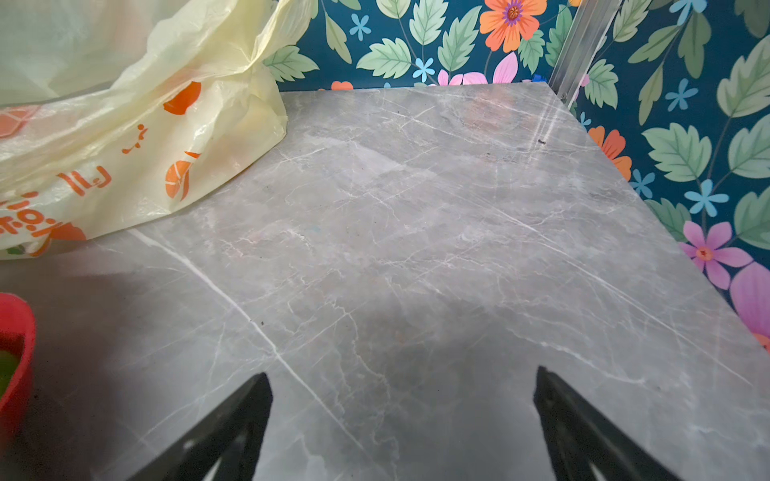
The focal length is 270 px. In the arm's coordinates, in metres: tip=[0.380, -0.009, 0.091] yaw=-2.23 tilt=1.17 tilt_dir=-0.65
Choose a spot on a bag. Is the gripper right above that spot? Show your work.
Bag: at (113, 156)
Spot straight below the gripper: (398, 425)
Error right in the picture ≈ -0.198 m
Error up in the picture ≈ 0.134 m
Picture right, in the arm's axes = (cos(yaw), sin(yaw)) = (cos(-2.23), sin(-2.23)) = (-0.612, -0.790)
Picture up, in the arm's axes = (-sin(yaw), cos(yaw)) = (0.790, -0.612)
Move = error right · picture right + error up · picture up = -0.198 · (-0.612, -0.790) + 0.134 · (0.790, -0.612) = (0.227, 0.074) m
Target = tip + move = (0.380, -0.009) + (0.227, 0.074) = (0.607, 0.065) m
Distance to move = √(0.227² + 0.074²) = 0.239 m
Lined up (within 0.02 m)? 0.239 ≥ 0.02, so no
